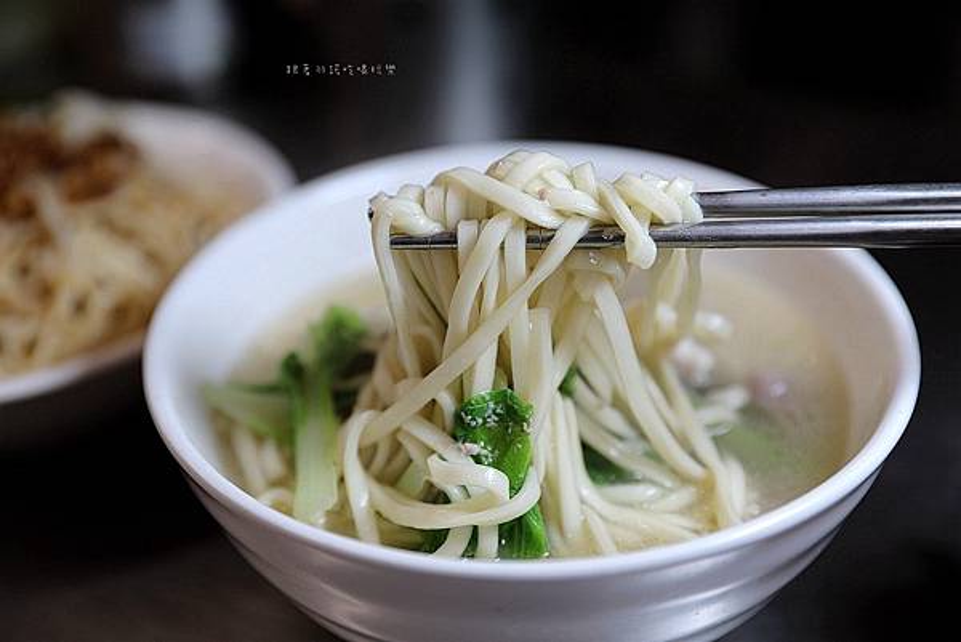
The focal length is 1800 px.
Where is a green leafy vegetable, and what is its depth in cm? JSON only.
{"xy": [319, 409], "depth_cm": 44.1}
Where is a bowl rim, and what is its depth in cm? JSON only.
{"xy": [540, 569], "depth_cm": 35.7}
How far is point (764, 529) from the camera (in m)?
0.36
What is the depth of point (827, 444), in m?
0.43
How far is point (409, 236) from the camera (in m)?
0.40
